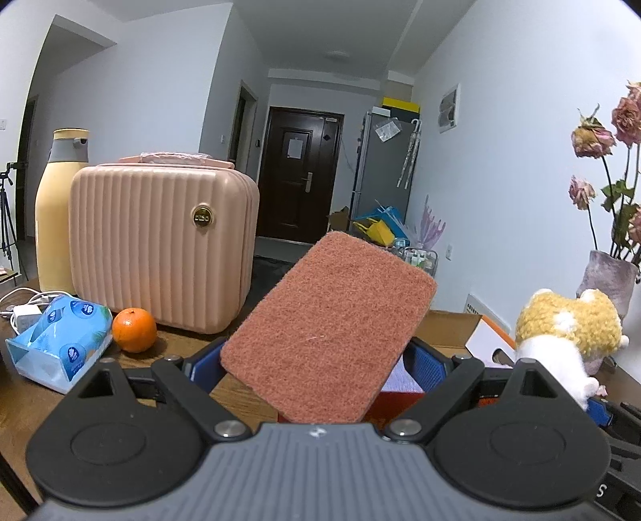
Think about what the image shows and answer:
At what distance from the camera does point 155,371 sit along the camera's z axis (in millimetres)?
82

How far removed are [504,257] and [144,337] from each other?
1.329 m

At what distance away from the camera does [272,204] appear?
469.4 centimetres

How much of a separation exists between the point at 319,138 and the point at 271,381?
4.738m

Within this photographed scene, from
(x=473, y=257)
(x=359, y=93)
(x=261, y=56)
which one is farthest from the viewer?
(x=359, y=93)

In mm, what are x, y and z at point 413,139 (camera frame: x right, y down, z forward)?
(935, -1271, 2674)

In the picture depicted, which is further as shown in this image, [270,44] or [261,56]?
[261,56]

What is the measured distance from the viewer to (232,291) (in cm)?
40.1

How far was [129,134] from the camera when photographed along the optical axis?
7.459 ft

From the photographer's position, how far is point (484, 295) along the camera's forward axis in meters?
1.272

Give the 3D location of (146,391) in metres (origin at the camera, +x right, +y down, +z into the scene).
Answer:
(-0.058, 0.042, 0.083)

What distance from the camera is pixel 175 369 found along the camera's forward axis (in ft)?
0.284

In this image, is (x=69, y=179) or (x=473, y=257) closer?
(x=69, y=179)

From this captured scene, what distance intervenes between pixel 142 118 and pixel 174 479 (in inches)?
122.51

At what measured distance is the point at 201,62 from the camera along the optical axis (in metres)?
2.107

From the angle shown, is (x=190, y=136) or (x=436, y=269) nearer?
(x=436, y=269)

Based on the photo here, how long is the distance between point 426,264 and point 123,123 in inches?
118.14

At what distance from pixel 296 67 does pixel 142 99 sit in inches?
96.34

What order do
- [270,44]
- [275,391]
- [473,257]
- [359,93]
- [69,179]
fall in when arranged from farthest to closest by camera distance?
1. [359,93]
2. [270,44]
3. [473,257]
4. [69,179]
5. [275,391]

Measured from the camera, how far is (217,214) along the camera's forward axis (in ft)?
1.155

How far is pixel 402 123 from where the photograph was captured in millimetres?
2654

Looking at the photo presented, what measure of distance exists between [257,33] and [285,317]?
12.536 feet

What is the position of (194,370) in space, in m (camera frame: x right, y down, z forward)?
(-0.049, 0.040, 0.105)
